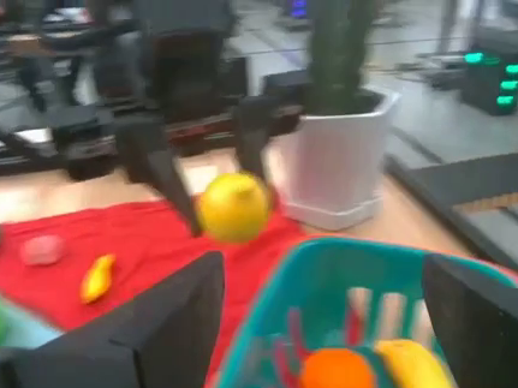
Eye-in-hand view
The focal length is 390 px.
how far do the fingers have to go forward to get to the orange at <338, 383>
About 11.4 centimetres
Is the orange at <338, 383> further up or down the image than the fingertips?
Down
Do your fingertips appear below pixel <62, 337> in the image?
No
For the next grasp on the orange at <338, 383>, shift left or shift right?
Right
